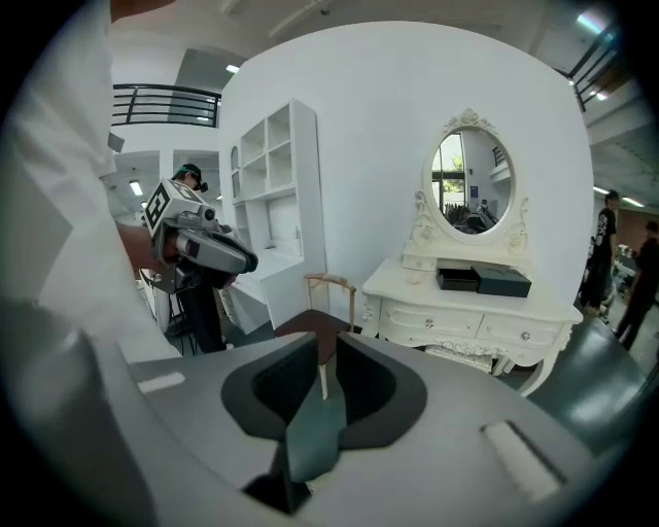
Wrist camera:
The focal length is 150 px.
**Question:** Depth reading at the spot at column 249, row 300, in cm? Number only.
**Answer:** 139.4

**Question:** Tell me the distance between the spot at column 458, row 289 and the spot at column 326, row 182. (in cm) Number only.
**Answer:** 108.2

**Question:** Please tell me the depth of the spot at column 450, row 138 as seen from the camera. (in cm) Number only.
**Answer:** 58.4

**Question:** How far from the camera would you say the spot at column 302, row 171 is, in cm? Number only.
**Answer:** 97.5

